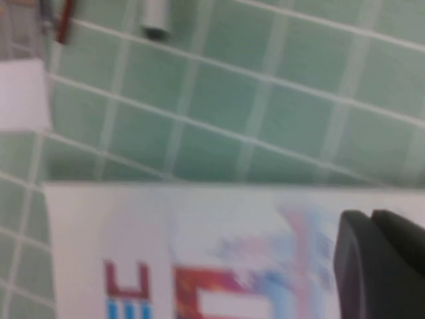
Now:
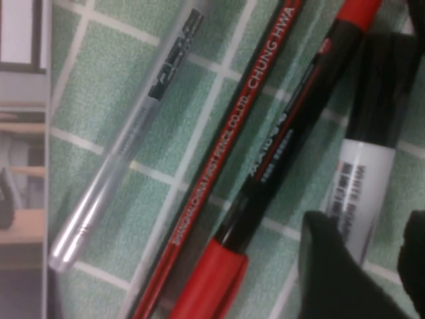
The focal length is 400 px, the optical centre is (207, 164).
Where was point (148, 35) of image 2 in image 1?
out of view
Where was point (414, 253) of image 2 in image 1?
on the gripper
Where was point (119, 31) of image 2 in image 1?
out of view
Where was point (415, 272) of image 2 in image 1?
on the gripper
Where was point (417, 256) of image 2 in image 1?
on the gripper
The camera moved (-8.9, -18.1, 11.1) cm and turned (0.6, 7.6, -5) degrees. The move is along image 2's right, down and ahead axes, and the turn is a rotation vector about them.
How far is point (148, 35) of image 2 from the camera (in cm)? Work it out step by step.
In image 1: out of view, so can't triangulate
Estimated depth ≈ 13.9 cm
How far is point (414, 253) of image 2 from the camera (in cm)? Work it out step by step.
In image 1: it moves with the camera, so can't triangulate
Estimated depth ≈ 10.8 cm
